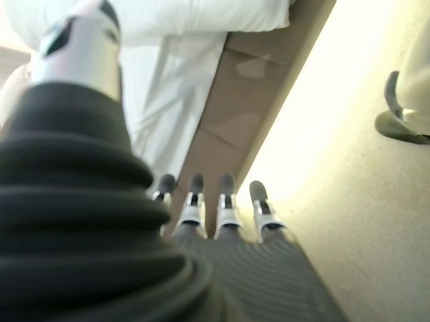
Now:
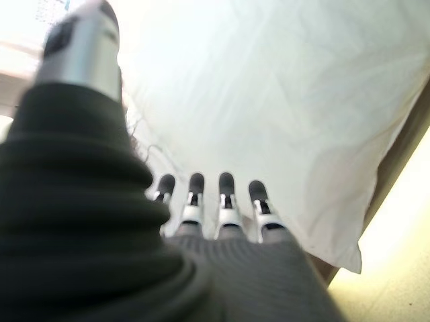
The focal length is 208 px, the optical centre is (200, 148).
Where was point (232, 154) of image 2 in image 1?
[138, 91]
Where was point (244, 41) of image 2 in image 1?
out of view
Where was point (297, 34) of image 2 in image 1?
out of view
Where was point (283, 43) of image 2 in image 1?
out of view
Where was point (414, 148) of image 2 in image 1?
[293, 80]
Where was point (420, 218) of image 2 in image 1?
[298, 143]
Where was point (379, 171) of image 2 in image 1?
[265, 102]
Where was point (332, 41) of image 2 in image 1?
out of view
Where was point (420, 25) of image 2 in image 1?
out of view
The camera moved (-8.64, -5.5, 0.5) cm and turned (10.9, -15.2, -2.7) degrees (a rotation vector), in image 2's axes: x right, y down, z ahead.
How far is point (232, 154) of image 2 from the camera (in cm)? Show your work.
Match in image 1: (138, 91)
Lens distortion: small
Corrected for the turn = (138, 91) rotated by (-10.9, 15.2, 2.7) degrees = (198, 132)
Shift in x = 198 − 232 = -34 px
Pixels from centre = 198 − 200 = -2 px
Depth = (focal length × move right − pixels from centre × move ahead) ÷ shift = (208 × (-8.64) − (-2) × 0.5) ÷ (-34) = (-1797.12 − (-1)) ÷ (-34) = -1796.12 ÷ (-34) = 52.8 cm
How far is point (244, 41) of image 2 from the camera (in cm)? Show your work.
Match in image 1: out of view, so can't triangulate
Depth ≈ 44.5 cm
